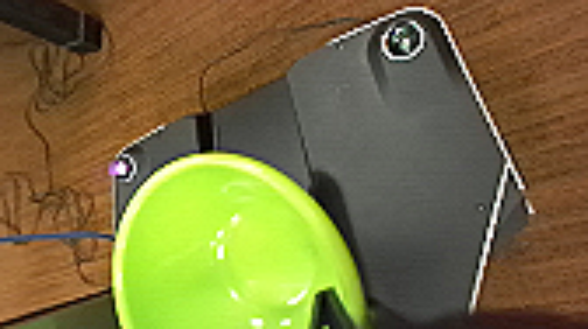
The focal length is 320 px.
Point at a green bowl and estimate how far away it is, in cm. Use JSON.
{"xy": [232, 246], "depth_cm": 17.1}
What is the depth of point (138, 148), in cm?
63.2
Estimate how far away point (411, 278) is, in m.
0.371
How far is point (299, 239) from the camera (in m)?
0.154
